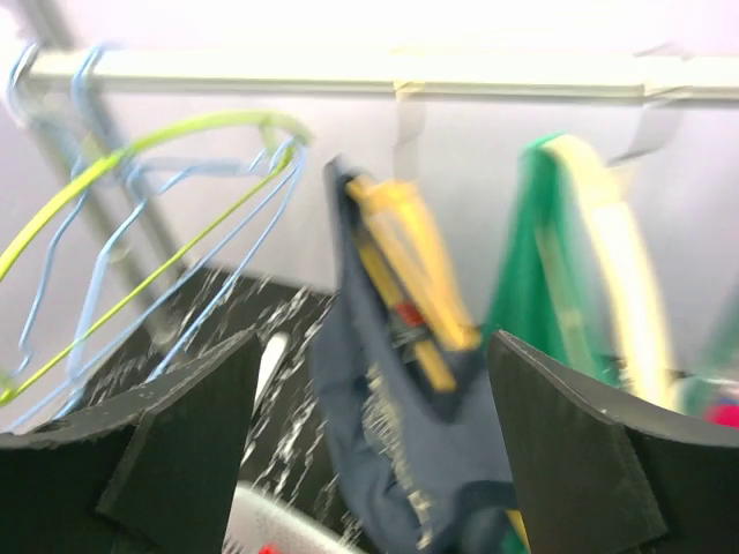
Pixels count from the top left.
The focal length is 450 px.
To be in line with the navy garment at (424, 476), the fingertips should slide 49 millimetres to the right.
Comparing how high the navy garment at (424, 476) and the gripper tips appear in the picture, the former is lower.
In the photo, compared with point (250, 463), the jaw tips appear higher.
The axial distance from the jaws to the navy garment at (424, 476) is 51 millimetres.
